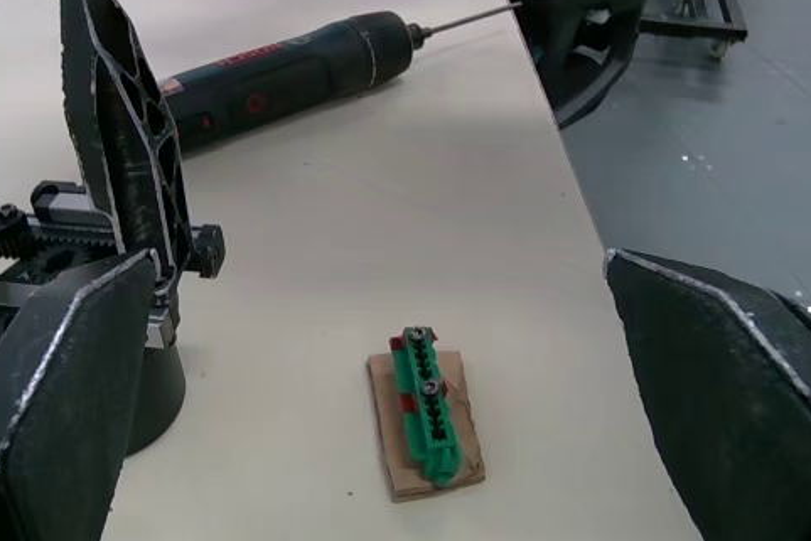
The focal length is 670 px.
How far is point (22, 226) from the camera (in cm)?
18.8
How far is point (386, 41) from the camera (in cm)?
35.3
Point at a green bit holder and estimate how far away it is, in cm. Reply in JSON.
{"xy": [425, 410], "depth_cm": 18.8}
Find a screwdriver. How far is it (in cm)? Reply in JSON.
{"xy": [231, 96], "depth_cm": 31.7}
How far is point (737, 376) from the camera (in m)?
0.070
